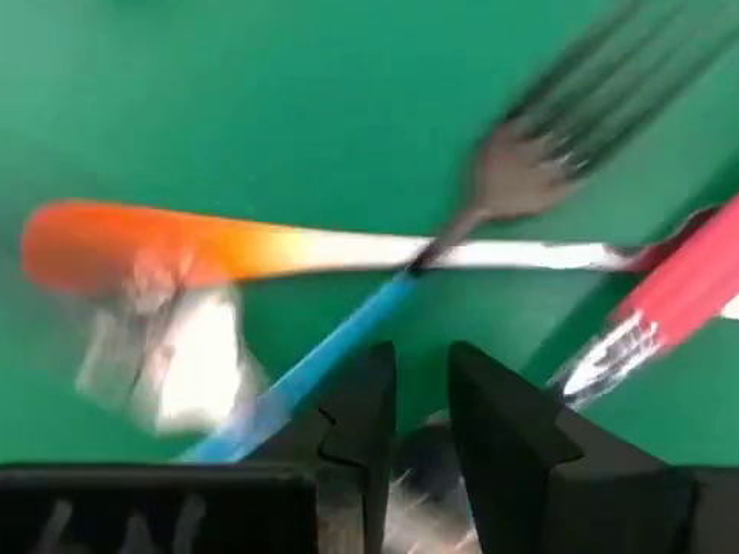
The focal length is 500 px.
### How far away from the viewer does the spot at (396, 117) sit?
Around 104 mm.

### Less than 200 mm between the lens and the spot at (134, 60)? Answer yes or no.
Yes.

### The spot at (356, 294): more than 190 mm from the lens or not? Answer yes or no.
No.

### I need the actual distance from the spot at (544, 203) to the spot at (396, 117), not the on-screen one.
Around 35 mm.

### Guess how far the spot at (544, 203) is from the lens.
Around 102 mm.

